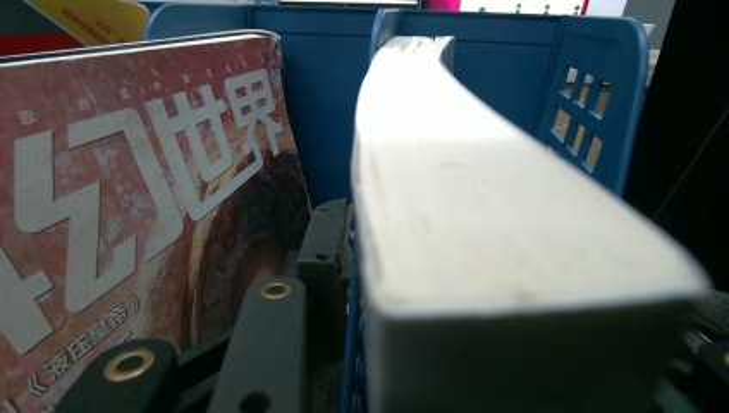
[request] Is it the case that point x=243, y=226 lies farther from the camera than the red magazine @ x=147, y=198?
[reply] Yes
